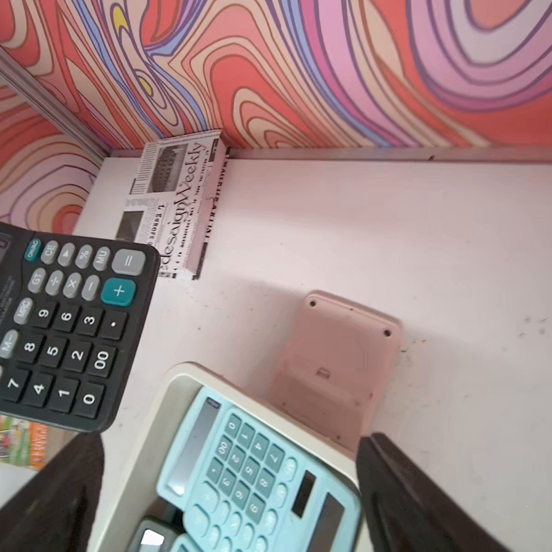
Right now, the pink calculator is 30.0 cm from the gripper tips.
